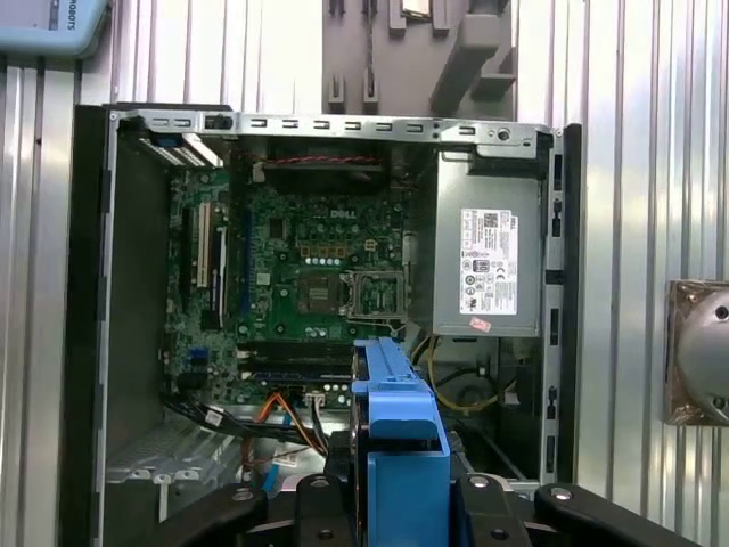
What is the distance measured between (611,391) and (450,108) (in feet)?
1.173

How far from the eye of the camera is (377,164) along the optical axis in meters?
0.337

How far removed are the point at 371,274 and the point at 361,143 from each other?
6.59 inches

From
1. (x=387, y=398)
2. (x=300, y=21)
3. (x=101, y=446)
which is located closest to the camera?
(x=387, y=398)

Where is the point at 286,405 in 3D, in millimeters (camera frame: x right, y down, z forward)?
(-71, 120, 428)

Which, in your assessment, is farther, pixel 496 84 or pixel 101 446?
pixel 496 84

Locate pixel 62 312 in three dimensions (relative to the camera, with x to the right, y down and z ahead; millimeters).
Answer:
(-324, 37, 484)

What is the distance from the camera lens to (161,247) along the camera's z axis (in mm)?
451

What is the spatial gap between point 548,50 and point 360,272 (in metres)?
0.329

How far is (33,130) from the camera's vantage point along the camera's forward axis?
1.597 feet

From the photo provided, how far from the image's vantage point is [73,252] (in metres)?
0.310

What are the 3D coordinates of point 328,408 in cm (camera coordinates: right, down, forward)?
(-3.4, 13.3, 46.5)

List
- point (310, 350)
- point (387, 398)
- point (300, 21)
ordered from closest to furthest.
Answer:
point (387, 398), point (310, 350), point (300, 21)

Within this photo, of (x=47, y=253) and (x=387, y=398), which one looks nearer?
(x=387, y=398)

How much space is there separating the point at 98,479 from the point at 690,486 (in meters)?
0.588

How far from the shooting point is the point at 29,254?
1.588ft

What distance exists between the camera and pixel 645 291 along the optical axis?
0.499 metres

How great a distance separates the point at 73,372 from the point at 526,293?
327mm

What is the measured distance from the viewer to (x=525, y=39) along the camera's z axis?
0.502 m

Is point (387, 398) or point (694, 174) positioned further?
point (694, 174)

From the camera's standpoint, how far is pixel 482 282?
33.3 centimetres

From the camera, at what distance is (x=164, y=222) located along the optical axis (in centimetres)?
45.9

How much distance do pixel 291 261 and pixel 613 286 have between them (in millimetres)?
356
